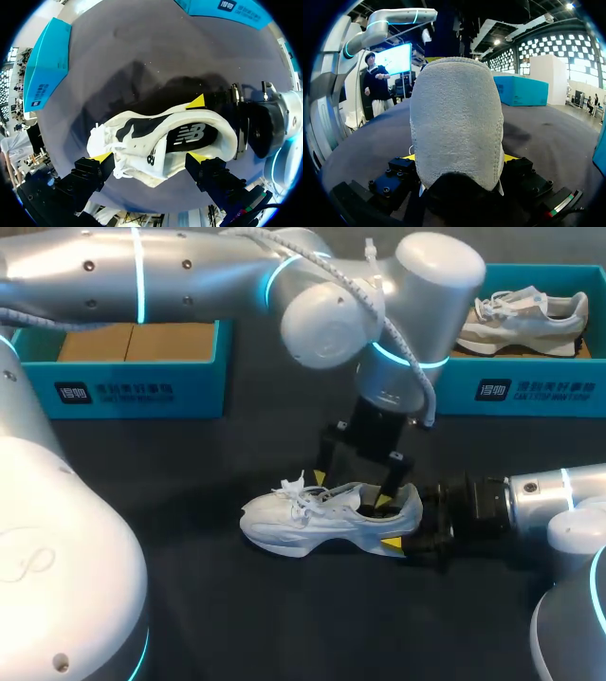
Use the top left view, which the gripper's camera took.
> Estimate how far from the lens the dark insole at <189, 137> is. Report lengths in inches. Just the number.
6.3
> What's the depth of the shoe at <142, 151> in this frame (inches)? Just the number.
4.4
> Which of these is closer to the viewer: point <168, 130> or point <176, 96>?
point <168, 130>
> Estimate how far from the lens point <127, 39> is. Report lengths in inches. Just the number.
7.3
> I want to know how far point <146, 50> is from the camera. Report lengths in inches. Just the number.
7.3
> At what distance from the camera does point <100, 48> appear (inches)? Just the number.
7.8
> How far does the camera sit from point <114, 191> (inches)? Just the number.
11.2
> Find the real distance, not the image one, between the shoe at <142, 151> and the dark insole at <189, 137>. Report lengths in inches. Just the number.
3.6
